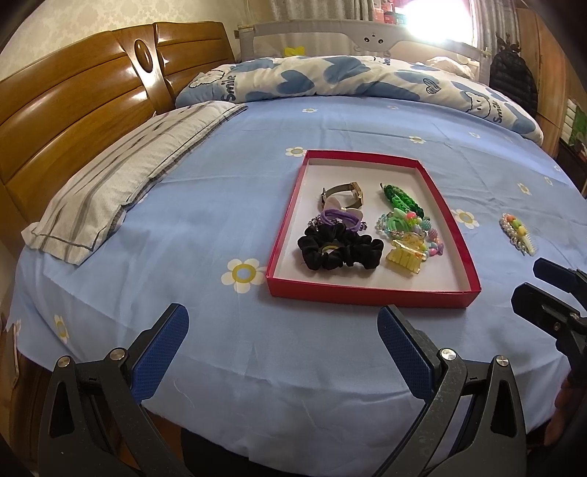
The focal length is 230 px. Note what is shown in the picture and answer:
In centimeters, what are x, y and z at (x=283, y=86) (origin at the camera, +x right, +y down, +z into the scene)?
(-0.1, -61.2, 74.0)

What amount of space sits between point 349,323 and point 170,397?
172 mm

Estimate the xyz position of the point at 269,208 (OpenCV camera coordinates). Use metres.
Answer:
(-0.020, -0.047, 0.310)

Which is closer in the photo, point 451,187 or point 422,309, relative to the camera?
point 422,309

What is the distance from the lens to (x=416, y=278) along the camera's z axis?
0.206m

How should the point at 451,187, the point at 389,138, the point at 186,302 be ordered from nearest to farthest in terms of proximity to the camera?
the point at 186,302 < the point at 451,187 < the point at 389,138

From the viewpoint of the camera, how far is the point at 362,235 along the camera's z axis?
0.260 metres

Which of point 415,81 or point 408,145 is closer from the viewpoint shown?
point 408,145

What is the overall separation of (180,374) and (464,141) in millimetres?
811

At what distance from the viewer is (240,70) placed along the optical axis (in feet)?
2.506

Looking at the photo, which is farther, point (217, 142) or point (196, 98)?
point (196, 98)

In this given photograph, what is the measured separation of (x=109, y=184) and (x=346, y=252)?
1.428ft

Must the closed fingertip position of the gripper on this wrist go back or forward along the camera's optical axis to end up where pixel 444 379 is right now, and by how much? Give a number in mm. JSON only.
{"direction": "back", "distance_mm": 82}

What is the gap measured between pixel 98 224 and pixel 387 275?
1.462ft

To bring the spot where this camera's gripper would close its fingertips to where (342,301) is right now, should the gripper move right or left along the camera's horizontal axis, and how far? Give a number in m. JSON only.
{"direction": "right", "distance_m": 0.053}

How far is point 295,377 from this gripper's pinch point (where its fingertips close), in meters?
0.075

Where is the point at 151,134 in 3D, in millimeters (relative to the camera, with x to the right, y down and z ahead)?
(-377, -309, 516)

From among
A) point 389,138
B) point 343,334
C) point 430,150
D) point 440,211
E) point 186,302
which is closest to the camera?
point 343,334

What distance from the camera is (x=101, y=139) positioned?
0.550m

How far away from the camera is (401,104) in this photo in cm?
67.9

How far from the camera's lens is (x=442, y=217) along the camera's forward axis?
0.819ft

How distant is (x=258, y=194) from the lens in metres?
0.339

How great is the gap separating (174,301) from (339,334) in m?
0.165

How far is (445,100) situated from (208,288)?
42.45 inches

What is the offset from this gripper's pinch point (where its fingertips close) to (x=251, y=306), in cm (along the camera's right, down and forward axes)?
(-2.9, 2.5, 7.2)

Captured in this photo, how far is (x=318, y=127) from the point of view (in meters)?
0.525

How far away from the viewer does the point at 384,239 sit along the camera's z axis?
0.250 m
